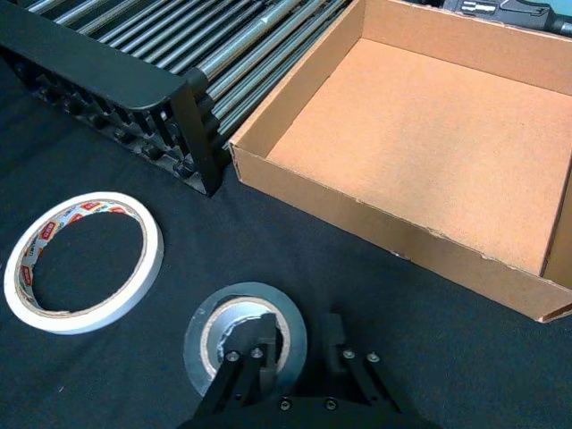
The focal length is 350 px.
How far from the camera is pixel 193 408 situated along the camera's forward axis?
6.77 inches

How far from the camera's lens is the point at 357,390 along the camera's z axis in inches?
5.59

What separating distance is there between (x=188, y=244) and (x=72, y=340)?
0.268 feet

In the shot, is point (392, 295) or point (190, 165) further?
point (190, 165)

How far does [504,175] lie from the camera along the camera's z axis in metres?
0.24

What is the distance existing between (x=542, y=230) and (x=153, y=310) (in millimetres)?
237

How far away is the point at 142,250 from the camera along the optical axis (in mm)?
221

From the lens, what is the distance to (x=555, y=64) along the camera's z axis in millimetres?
265

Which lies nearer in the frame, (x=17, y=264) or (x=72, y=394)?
(x=72, y=394)

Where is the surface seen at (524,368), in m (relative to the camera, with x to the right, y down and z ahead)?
(0.117, 0.074, 0.173)

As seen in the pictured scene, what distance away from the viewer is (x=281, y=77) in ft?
0.85

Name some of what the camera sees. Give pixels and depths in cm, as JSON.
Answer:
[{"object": "silver tape", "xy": [215, 326], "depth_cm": 18.4}, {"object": "white tape", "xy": [154, 255], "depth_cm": 20.9}]

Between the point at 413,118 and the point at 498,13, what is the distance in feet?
0.45

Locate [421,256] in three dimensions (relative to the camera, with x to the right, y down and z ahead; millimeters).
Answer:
(74, 21, 196)

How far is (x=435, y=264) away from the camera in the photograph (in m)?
0.19

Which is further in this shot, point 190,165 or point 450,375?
point 190,165

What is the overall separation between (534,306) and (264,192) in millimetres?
166

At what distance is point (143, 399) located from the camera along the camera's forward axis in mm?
176
